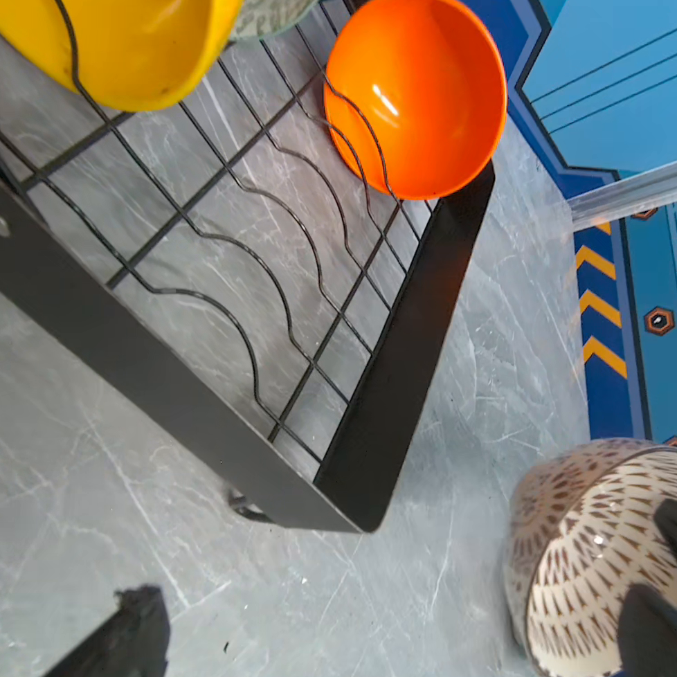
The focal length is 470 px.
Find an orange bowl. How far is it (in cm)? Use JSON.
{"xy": [416, 62], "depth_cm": 29.2}
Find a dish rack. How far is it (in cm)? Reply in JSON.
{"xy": [250, 290], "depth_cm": 24.5}
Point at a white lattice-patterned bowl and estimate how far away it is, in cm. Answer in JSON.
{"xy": [587, 547], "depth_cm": 26.0}
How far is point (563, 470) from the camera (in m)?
0.22
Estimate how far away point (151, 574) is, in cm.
18.9
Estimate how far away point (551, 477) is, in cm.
21.7
